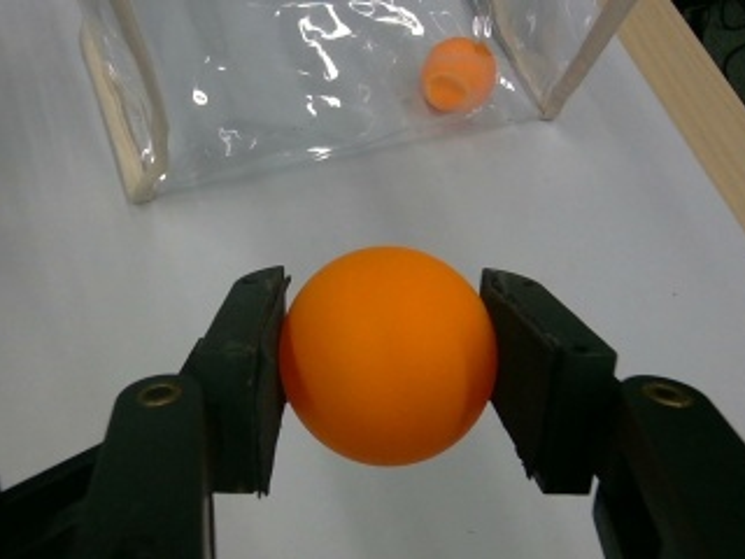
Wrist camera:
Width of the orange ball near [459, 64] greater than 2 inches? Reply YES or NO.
NO
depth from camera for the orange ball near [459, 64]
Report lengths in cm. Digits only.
26.4
